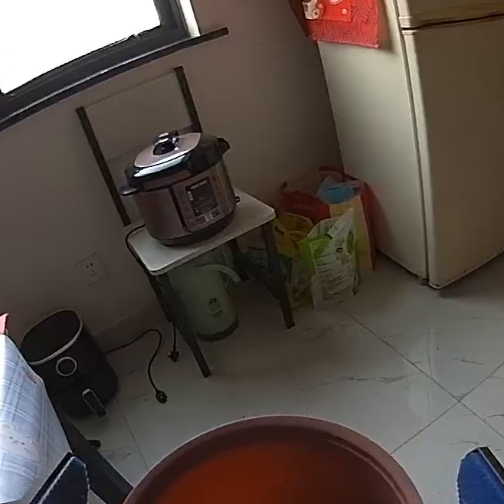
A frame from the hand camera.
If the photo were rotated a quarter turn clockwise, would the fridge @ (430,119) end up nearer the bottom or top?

bottom

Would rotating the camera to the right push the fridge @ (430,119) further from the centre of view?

no

